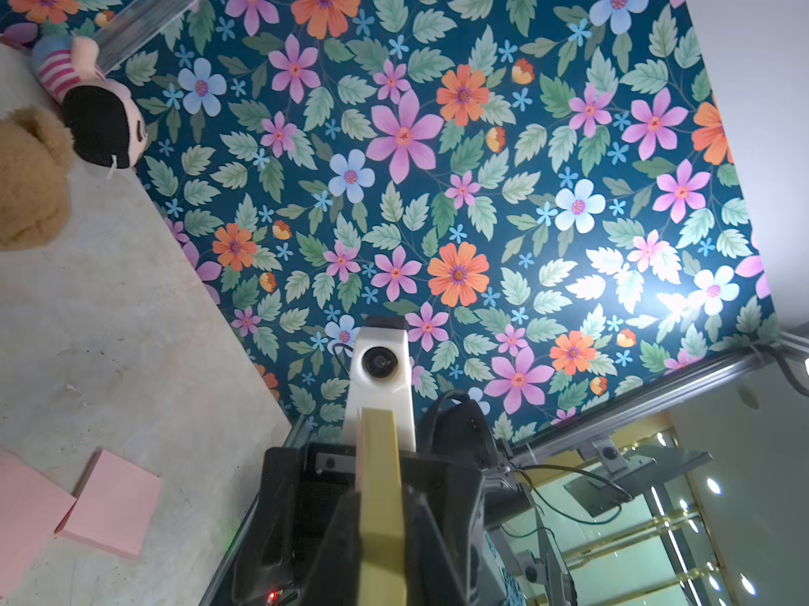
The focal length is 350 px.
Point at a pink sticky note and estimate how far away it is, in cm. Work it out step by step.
Location: (107, 520)
Edge pixels: (79, 491), (151, 517)
Size in the image = √((151 - 79)² + (517 - 491)²) = 77 px
Physical size ≈ 7.8 cm
Distance = focal length · physical size / size in the image = 350 · 7.8 / 77 = 35.5 cm
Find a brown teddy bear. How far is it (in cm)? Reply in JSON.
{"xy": [3, 163], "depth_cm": 30.3}
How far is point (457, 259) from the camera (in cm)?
69.2
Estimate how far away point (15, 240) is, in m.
0.322
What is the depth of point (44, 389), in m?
0.354
